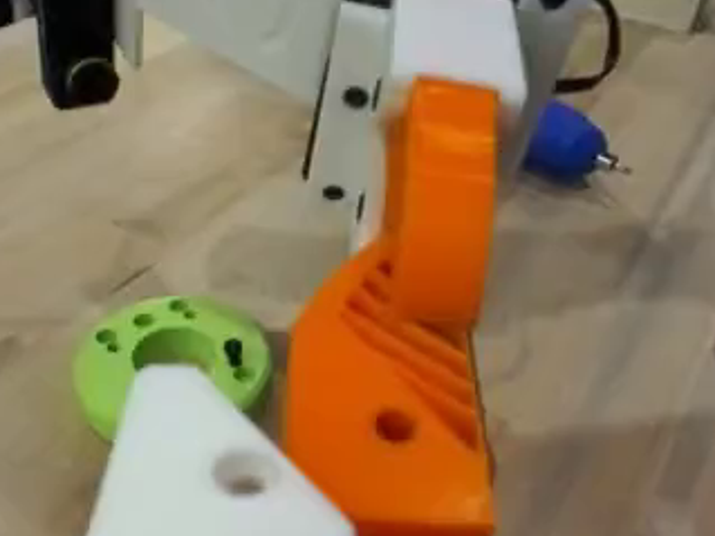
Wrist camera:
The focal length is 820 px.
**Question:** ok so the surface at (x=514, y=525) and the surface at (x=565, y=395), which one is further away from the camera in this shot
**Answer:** The surface at (x=565, y=395).

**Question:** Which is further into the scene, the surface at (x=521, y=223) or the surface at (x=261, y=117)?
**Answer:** The surface at (x=261, y=117).

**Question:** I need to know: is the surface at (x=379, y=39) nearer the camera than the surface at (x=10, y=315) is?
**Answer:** Yes.

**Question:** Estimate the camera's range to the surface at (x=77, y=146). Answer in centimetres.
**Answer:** 54.9 centimetres.

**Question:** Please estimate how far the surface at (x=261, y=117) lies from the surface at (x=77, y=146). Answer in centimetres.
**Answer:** 13.1 centimetres.

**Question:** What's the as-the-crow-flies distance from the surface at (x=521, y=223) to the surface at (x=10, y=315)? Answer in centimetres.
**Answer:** 30.3 centimetres.

